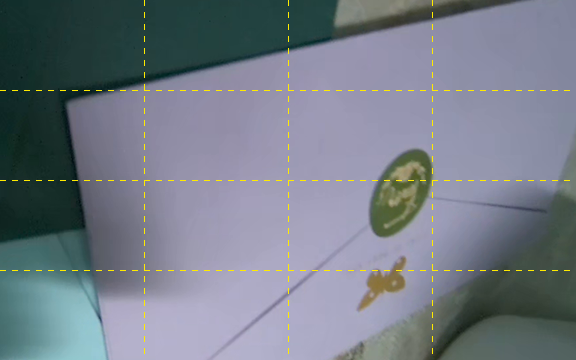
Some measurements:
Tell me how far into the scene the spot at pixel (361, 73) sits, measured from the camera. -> 0.144 metres
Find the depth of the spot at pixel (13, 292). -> 0.090 metres
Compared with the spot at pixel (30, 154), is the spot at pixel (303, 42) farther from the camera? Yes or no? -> yes
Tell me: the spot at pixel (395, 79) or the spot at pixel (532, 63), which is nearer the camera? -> the spot at pixel (395, 79)
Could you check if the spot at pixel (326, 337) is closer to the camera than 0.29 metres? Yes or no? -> yes
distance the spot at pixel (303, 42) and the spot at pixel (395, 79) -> 0.040 metres
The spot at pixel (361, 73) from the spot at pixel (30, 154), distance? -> 0.097 metres
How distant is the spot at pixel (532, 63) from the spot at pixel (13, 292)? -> 0.197 metres
